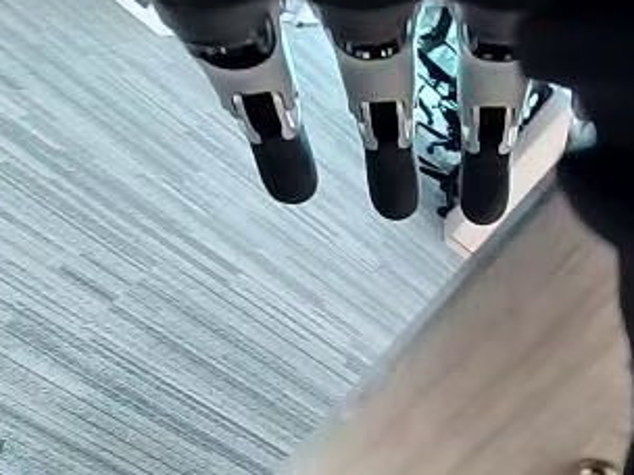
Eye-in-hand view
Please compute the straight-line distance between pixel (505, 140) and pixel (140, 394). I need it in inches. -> 41.2
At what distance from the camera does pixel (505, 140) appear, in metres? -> 0.155
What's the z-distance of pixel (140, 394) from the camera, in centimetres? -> 110.7
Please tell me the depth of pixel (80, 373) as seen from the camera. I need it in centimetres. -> 107.5
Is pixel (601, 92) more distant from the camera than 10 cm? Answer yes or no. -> No.
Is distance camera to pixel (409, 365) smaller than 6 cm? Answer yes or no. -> No.
